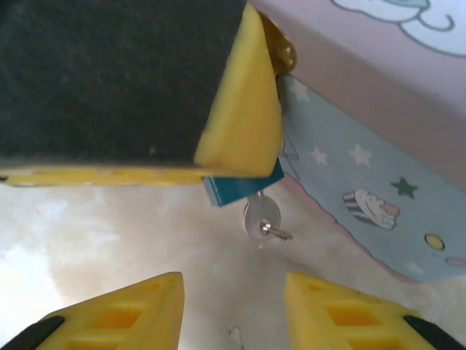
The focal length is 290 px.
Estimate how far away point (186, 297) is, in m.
0.139
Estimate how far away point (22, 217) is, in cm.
13.9
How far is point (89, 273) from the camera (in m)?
0.137
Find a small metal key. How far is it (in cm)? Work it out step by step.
Position in the image: (263, 218)
Edges: (245, 230), (279, 213)
Span in pixels = √((279 − 245)² + (230 − 213)²) = 38 px
Physical span ≈ 1.2 cm
Distance = focal length × physical span / span in pixels = 290 × 1.2 / 38 = 9.2 cm
